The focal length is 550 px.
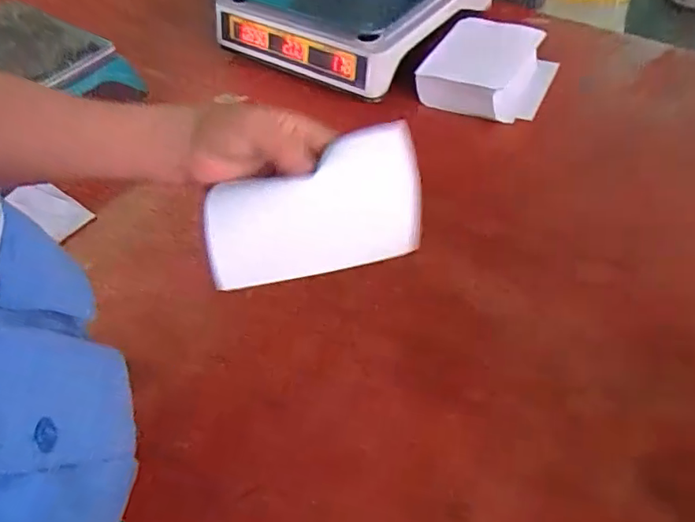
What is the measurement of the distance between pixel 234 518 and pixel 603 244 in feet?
1.452

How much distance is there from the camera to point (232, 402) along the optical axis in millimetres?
485

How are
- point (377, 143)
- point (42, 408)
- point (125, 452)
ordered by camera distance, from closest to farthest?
point (42, 408) < point (125, 452) < point (377, 143)

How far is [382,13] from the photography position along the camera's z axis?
27.68 inches

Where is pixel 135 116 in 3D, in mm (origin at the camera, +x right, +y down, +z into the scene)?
(-165, -112, 424)

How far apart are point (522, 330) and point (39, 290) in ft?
1.297

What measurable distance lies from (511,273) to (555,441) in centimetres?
17.9

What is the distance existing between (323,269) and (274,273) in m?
0.037

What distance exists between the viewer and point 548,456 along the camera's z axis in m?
0.433

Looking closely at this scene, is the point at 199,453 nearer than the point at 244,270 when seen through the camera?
No

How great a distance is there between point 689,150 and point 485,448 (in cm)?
47.1

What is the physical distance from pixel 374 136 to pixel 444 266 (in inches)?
8.50

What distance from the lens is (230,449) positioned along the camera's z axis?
17.84 inches

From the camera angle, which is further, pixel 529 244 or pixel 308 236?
pixel 529 244

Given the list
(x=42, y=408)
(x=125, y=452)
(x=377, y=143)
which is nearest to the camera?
(x=42, y=408)

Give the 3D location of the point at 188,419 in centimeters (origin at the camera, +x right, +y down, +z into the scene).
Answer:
(-13.8, 13.8, 47.6)

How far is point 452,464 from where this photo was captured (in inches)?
17.13

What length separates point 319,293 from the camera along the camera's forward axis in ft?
1.774

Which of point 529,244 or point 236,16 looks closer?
point 529,244

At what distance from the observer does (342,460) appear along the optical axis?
0.442 meters

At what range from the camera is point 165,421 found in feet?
1.555

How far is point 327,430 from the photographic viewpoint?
46.0 centimetres

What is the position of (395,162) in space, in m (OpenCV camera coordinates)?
(0.034, -0.070, 0.387)
